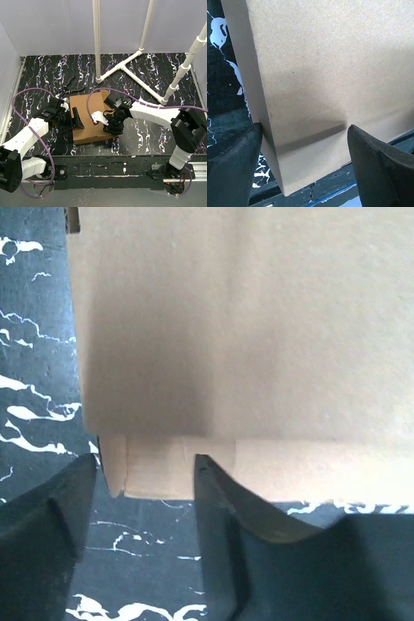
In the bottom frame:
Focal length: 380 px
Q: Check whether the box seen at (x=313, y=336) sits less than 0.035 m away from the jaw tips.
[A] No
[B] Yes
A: A
